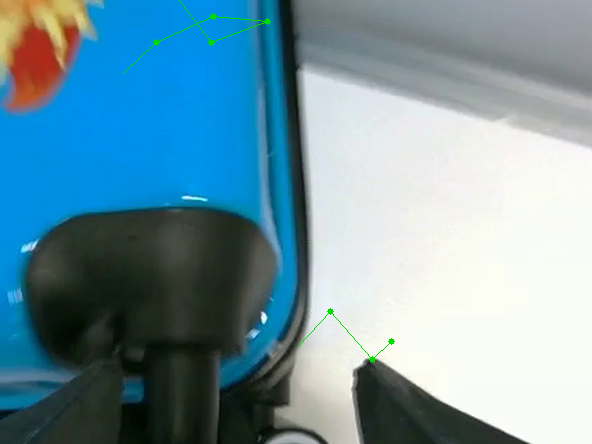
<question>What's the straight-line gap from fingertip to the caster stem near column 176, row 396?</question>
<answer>2.3 cm</answer>
